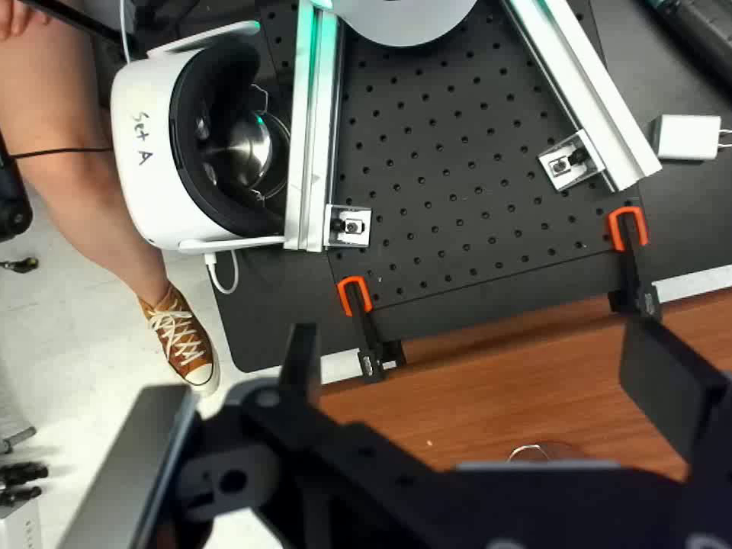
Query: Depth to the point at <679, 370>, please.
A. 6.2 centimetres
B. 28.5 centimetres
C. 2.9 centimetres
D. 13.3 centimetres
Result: D. 13.3 centimetres
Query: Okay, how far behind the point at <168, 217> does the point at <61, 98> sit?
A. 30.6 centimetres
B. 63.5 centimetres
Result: A. 30.6 centimetres
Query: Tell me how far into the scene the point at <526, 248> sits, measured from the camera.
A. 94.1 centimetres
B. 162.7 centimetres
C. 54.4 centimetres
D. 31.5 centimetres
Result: C. 54.4 centimetres
